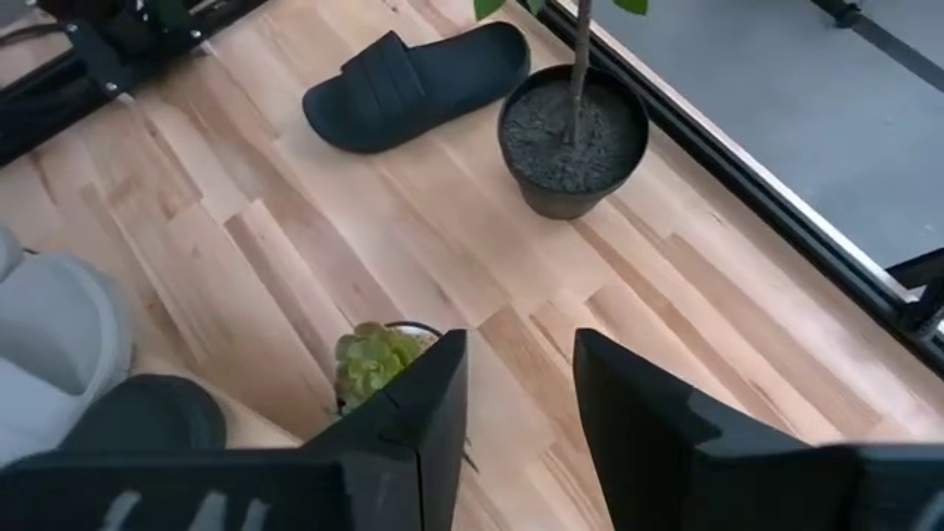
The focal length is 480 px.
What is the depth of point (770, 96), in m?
1.611
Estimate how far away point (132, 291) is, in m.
0.486
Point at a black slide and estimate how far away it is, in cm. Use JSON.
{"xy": [404, 89], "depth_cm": 48.3}
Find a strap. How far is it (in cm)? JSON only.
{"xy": [378, 74], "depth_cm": 48.0}
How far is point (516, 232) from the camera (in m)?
0.486
